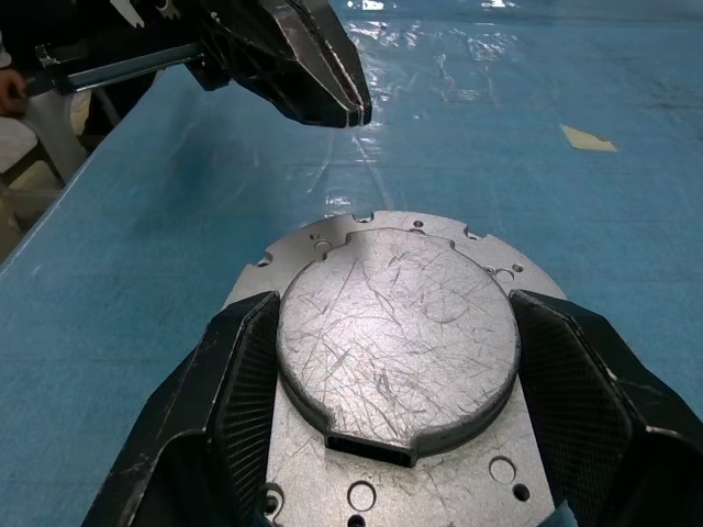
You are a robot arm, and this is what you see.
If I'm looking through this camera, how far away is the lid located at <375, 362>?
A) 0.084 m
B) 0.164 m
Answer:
A
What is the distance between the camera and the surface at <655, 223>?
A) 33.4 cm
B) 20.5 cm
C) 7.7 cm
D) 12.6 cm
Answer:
B
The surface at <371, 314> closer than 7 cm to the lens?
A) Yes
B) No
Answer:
B
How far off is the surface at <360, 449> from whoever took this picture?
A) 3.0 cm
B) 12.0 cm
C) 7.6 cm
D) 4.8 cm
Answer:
C
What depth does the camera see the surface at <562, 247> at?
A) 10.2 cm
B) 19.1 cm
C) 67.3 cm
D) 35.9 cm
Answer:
B
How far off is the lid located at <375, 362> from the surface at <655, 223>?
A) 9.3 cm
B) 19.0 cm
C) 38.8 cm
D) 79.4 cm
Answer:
B
